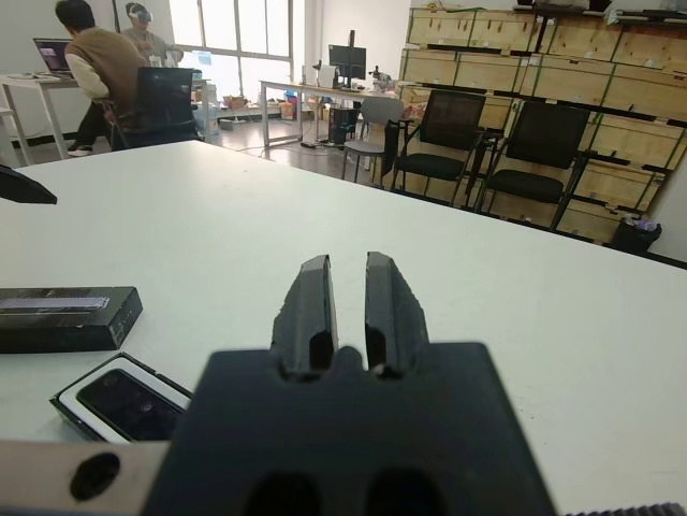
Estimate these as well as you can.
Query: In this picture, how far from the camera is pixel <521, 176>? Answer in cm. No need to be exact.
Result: 217 cm
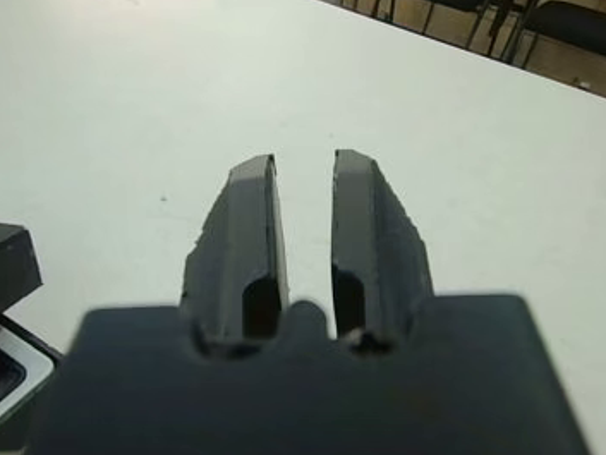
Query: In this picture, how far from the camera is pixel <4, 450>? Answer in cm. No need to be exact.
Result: 17 cm
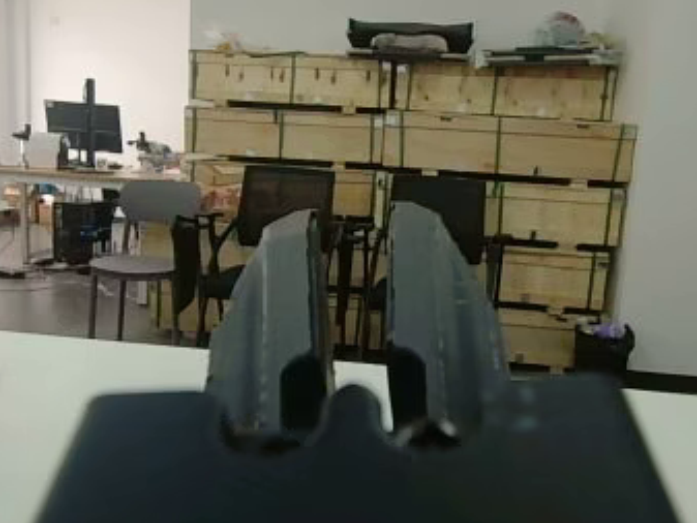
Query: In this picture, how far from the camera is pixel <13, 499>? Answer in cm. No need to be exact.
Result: 36 cm
